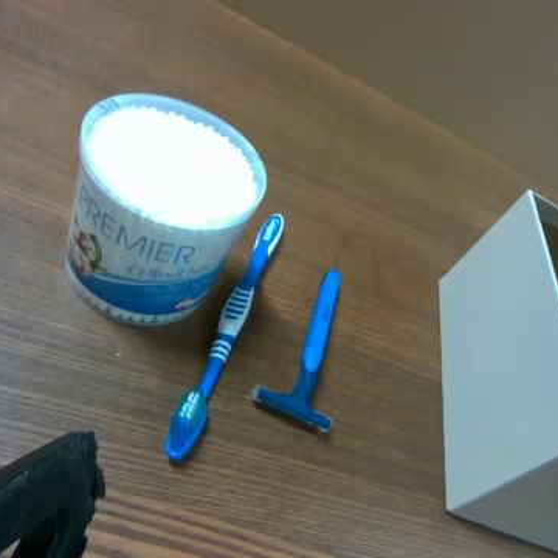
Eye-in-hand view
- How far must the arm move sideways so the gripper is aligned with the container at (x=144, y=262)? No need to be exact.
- 85 mm left.
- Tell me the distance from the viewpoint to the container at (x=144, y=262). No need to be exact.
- ~216 mm.
